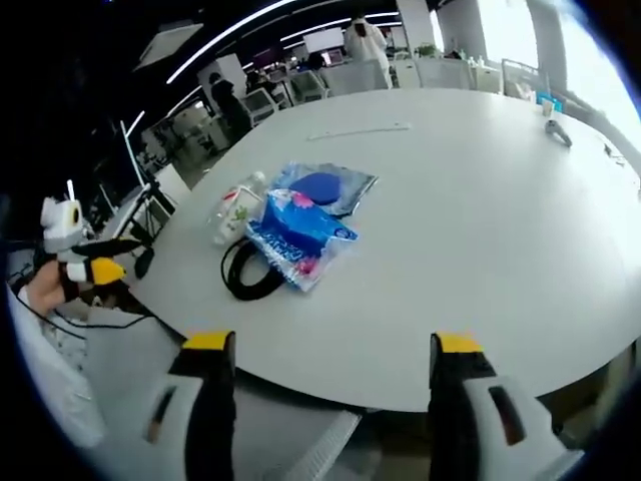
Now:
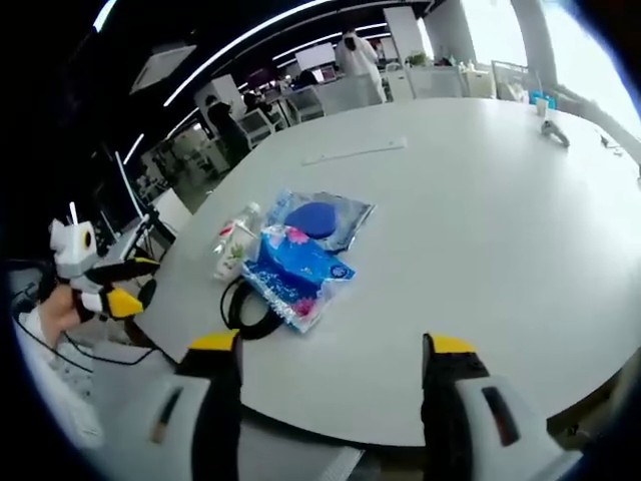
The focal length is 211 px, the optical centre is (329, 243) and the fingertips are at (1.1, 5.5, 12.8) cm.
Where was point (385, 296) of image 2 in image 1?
[387, 258]
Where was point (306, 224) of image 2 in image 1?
[311, 192]
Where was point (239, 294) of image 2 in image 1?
[241, 255]
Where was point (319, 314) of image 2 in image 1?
[322, 273]
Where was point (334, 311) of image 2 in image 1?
[336, 271]
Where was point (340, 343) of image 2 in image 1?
[342, 301]
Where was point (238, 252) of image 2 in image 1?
[243, 213]
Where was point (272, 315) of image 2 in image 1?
[274, 274]
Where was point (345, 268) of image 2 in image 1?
[348, 231]
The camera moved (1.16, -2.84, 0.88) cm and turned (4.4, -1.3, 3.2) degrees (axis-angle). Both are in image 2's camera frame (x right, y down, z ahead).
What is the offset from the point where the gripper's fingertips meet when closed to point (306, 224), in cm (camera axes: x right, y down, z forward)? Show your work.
In image 1: (311, 192)
Lens distortion: too large to triangulate
Depth ~ 36.2 cm
Right of the camera = (x - centre x) * depth / focal length = (306 - 329) * 36.2 / 211 = -3.9 cm
Down from the camera = (y - centre y) * depth / focal length = (224 - 243) * 36.2 / 211 = -3.3 cm
Offset = (right, down, depth) - fingertips = (-3.9, -3.3, 36.2) - (1.1, 5.5, 12.8) = (-5.0, -8.8, 23.4) cm
Between the fingers? no
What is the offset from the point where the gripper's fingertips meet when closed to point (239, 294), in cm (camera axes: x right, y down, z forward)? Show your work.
In image 1: (241, 255)
Lens distortion: too large to triangulate
Depth ~ 31.0 cm
Right of the camera ~ -14.4 cm
Down from the camera ~ 8.2 cm
Offset = (right, down, depth) - fingertips = (-14.4, 8.2, 31.0) - (1.1, 5.5, 12.8) = (-15.5, 2.7, 18.2) cm
Between the fingers? no
